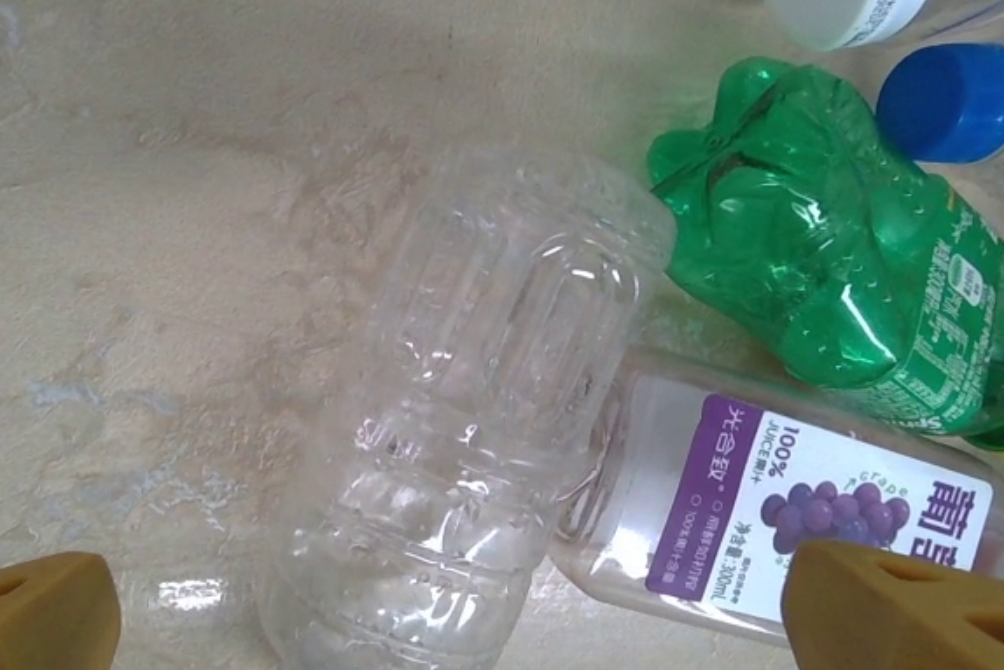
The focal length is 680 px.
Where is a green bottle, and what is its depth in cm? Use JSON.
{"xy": [829, 279], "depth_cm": 16.3}
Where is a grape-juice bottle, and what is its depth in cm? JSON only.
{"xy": [759, 508], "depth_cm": 17.4}
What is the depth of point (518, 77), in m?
0.190
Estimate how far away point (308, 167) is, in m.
0.183
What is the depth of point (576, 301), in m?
0.143
